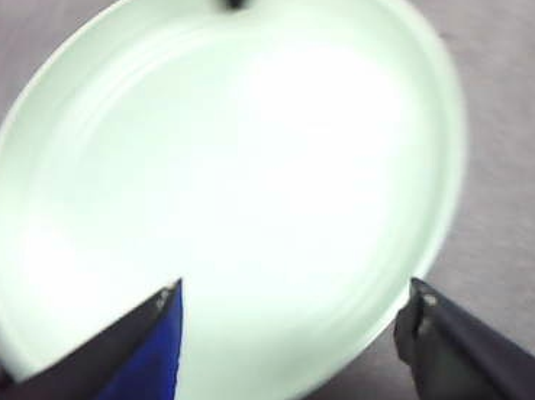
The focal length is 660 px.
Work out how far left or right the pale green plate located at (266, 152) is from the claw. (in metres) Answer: left 0.013 metres
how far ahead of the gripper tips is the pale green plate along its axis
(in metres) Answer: ~0.156 metres
